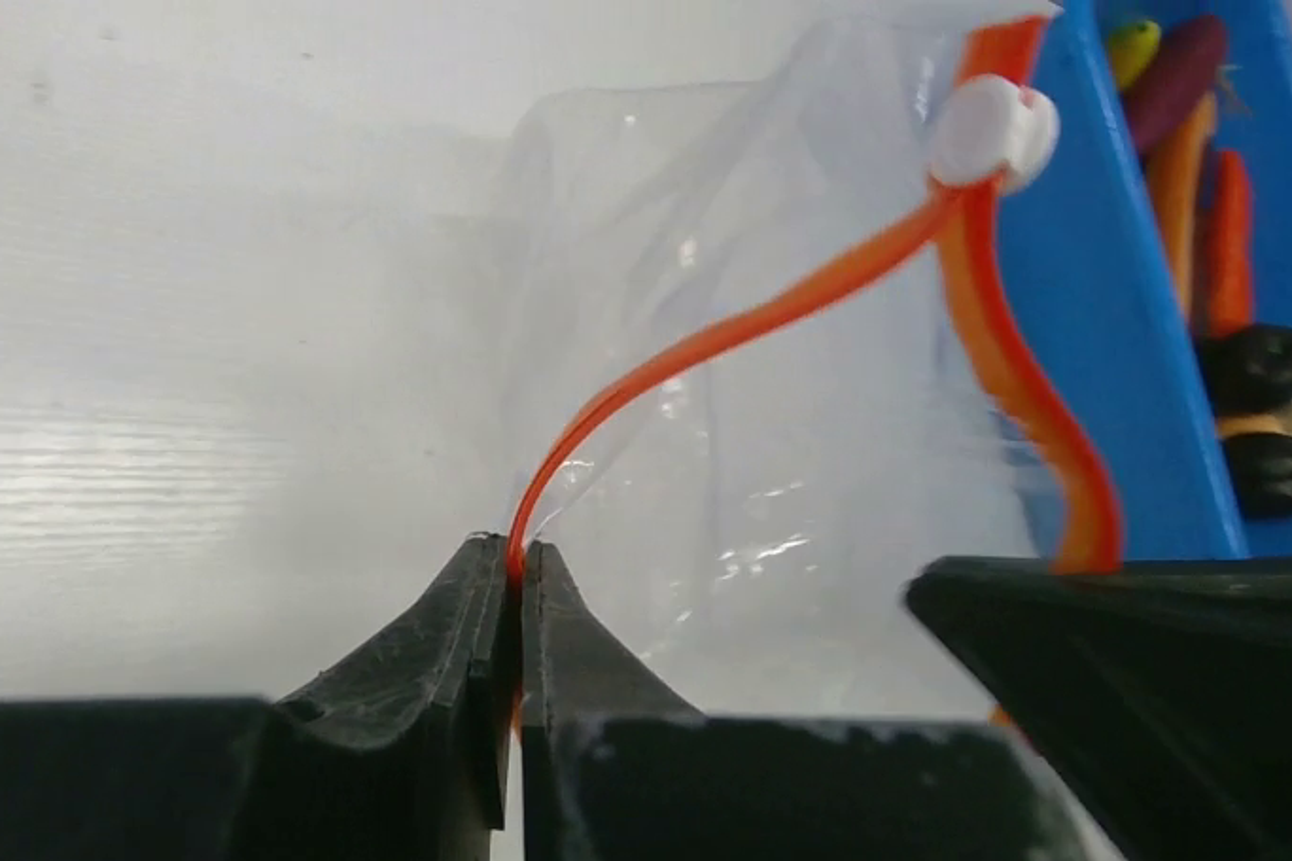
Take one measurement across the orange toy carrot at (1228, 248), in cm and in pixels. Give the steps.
Physical size ≈ 14.3 cm
Edge pixels: (1228, 150), (1228, 333)
Size in the image = 333 − 150 = 183 px
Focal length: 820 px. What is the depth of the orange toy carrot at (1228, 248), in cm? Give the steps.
Distance = focal length × physical size ÷ size in the image = 820 × 14.3 ÷ 183 = 64.1 cm
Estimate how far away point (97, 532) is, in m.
0.291
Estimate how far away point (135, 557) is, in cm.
29.6
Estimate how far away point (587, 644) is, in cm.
9.4
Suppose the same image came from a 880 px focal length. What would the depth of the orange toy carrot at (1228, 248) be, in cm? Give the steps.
Distance = focal length × physical size ÷ size in the image = 880 × 14.3 ÷ 183 = 68.8 cm
